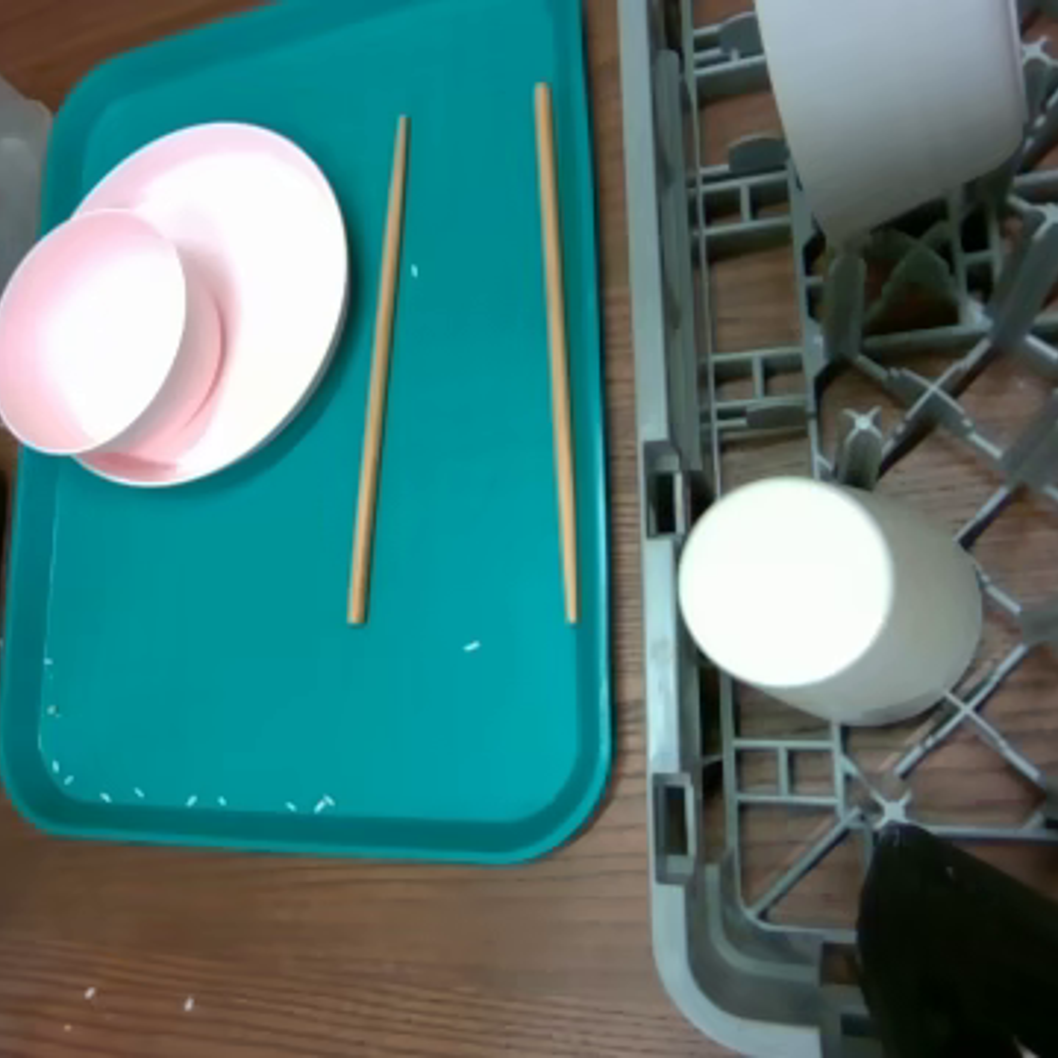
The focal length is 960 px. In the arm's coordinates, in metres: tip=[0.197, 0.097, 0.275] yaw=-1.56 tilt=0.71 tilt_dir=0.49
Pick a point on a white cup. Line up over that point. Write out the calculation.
White cup: at (827, 583)
Where the gripper would land: (655, 770)
Offset right in the picture ≈ 0.047 m
Offset up in the picture ≈ 0.049 m
Picture right, in the arm's axes = (cos(yaw), sin(yaw)) = (cos(-1.56), sin(-1.56)) = (0.011, -1.000)
Picture up, in the arm's axes = (-sin(yaw), cos(yaw)) = (1.000, 0.011)
Move = offset right · picture right + offset up · picture up = 0.047 · (0.011, -1.000) + 0.049 · (1.000, 0.011) = (0.050, -0.046) m
Target = tip + move = (0.197, 0.097) + (0.050, -0.046) = (0.247, 0.051) m
Length of the move = √(0.050² + (-0.046)²) = 0.068 m
Lined up to begin with (within 0.02 m)? 0.068 ≥ 0.02, so no
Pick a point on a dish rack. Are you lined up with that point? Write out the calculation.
Dish rack: at (1053, 365)
Where the gripper would land: (655, 770)
Offset right in the picture ≈ 0.125 m
Offset up in the picture ≈ 0.130 m
Picture right, in the arm's axes = (cos(yaw), sin(yaw)) = (cos(-1.56), sin(-1.56)) = (0.011, -1.000)
Picture up, in the arm's axes = (-sin(yaw), cos(yaw)) = (1.000, 0.011)
Move = offset right · picture right + offset up · picture up = 0.125 · (0.011, -1.000) + 0.130 · (1.000, 0.011) = (0.131, -0.124) m
Target = tip + move = (0.197, 0.097) + (0.131, -0.124) = (0.328, -0.027) m
Length of the move = √(0.131² + (-0.124)²) = 0.180 m
Lined up (within 0.02 m)? 0.180 ≥ 0.02, so no
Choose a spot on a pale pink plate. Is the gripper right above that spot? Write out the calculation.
Pale pink plate: at (218, 180)
Where the gripper would land: (655, 770)
Offset right in the picture ≈ -0.214 m
Offset up in the picture ≈ 0.275 m
Picture right, in the arm's axes = (cos(yaw), sin(yaw)) = (cos(-1.56), sin(-1.56)) = (0.011, -1.000)
Picture up, in the arm's axes = (-sin(yaw), cos(yaw)) = (1.000, 0.011)
Move = offset right · picture right + offset up · picture up = -0.214 · (0.011, -1.000) + 0.275 · (1.000, 0.011) = (0.273, 0.217) m
Target = tip + move = (0.197, 0.097) + (0.273, 0.217) = (0.470, 0.314) m
Length of the move = √(0.273² + 0.217²) = 0.349 m
Lined up (within 0.02 m)? 0.349 ≥ 0.02, so no
